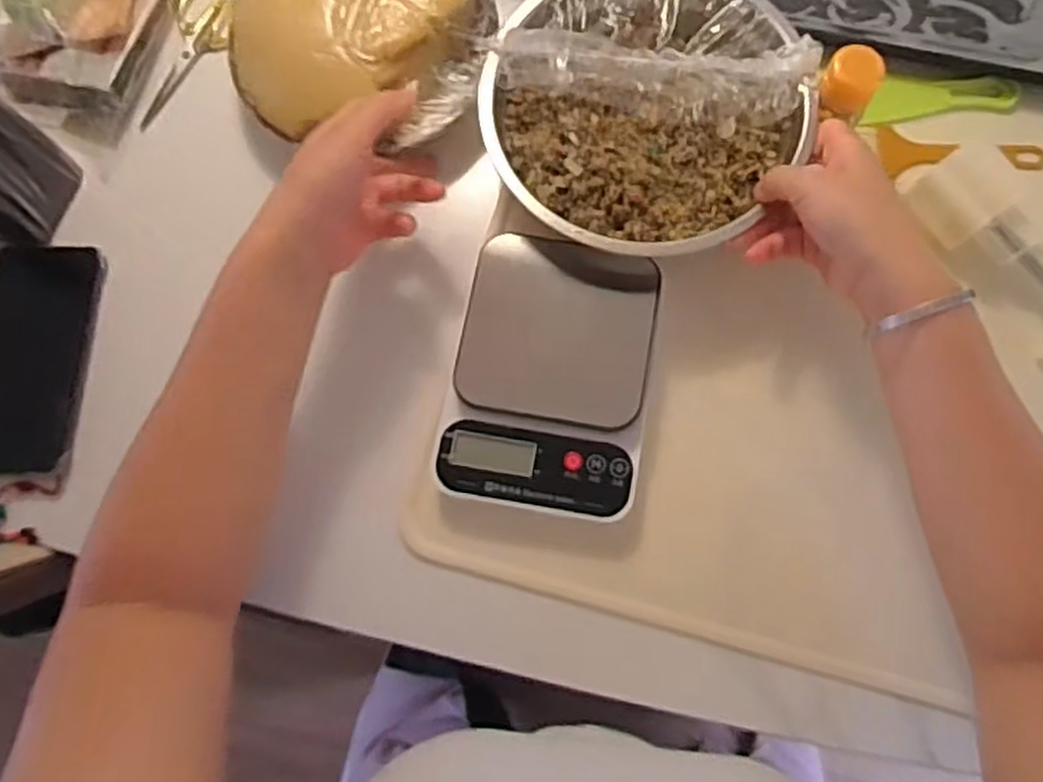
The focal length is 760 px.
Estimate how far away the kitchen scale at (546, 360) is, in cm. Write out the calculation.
Endpoints: (574, 243), (525, 508)
Actual size ≈ 18.1 cm
Size in the image = √((574 - 525)² + (508 - 243)²) = 269 px
Depth = focal length · actual size / size in the image = 760 · 18.1 / 269 = 51.1 cm
